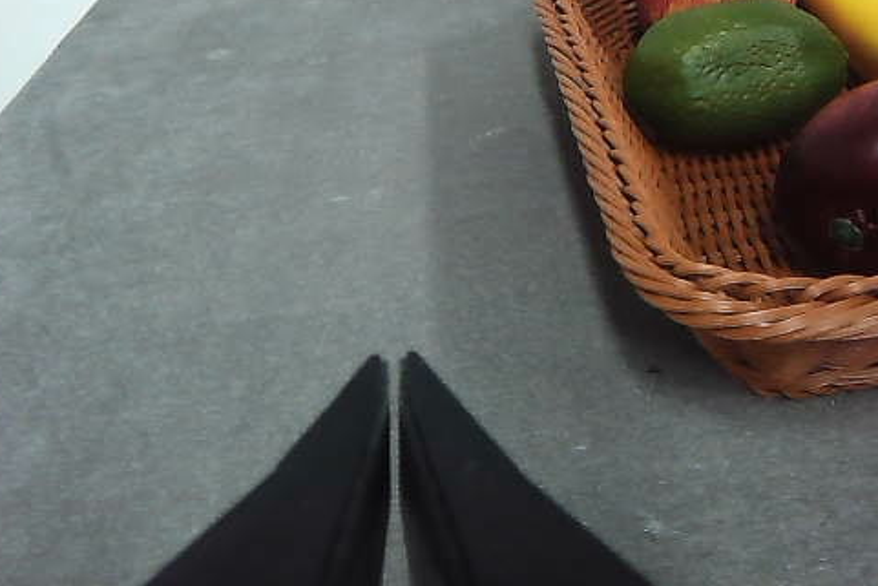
- If this image were projected onto a see-through screen, is the green fruit located at column 736, row 70 on the right or left for viewers on the projector's side?
- right
- If every pixel's y were replaced by height minus y, which side would the green fruit located at column 736, row 70 land on, right or left?
- right
